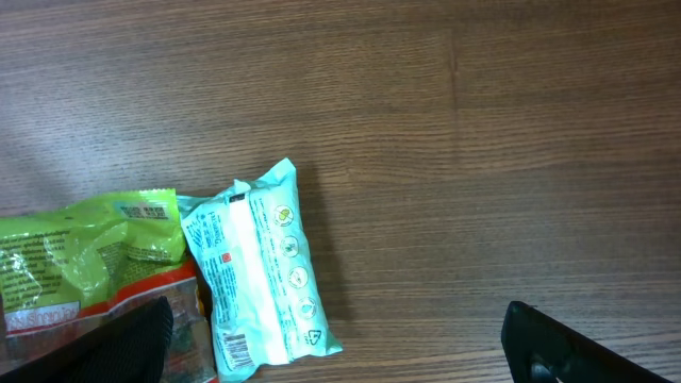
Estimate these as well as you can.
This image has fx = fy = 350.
Is the gripper's fingertip position short of the teal pack after moving 0.2 m forward? Write 1 for yes and 0 for no.

0

If the packet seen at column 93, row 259 were picked up and set down at the teal pack, which way would it have moved across the image: left or right?

Right.

Determine whether a 0.2 m forward translation of the gripper moves the fingertips beyond the point level with the packet. Write 1 for yes and 0 for no.

1

